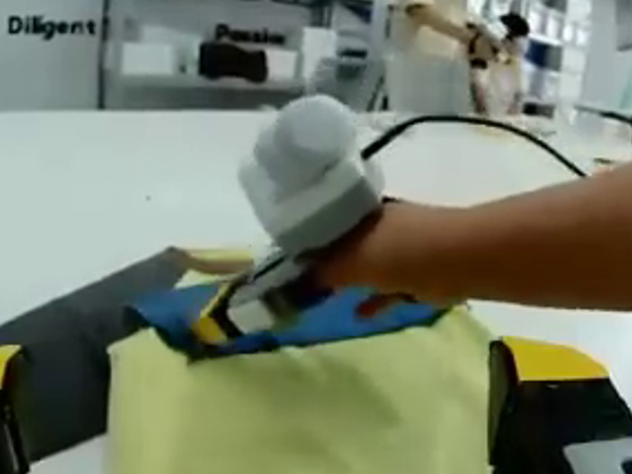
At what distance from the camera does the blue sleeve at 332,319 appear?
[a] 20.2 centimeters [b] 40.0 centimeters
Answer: [b] 40.0 centimeters
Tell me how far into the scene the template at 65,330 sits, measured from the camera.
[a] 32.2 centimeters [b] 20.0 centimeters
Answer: [a] 32.2 centimeters
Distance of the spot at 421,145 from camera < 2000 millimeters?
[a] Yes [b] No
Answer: [a] Yes
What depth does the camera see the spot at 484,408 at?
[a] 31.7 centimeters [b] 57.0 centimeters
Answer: [a] 31.7 centimeters
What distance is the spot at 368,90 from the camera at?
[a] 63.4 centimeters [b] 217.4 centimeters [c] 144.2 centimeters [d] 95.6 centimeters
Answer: [b] 217.4 centimeters
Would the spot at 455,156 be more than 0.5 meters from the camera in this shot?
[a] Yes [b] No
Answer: [a] Yes
